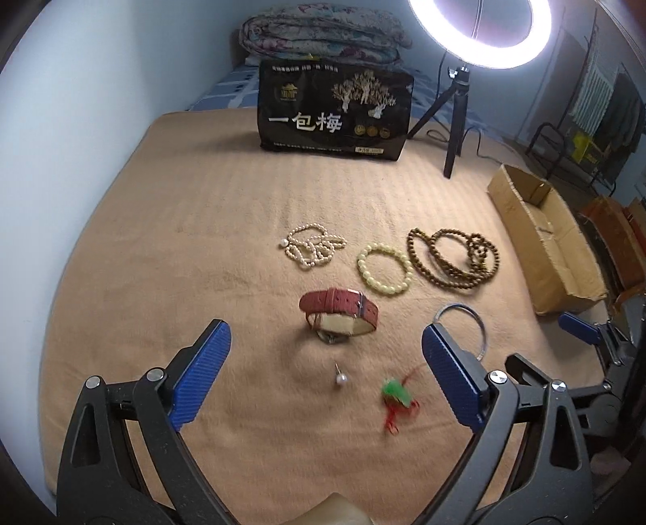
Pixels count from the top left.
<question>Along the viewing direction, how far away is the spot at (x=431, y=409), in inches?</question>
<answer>7 in</answer>
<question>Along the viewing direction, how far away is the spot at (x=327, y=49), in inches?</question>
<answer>31 in</answer>
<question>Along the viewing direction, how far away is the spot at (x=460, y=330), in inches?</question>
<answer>9 in</answer>
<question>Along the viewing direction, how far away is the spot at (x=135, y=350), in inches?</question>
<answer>7 in</answer>
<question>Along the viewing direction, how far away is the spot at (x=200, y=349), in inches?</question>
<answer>3 in</answer>
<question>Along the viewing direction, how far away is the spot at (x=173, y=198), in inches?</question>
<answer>12 in</answer>
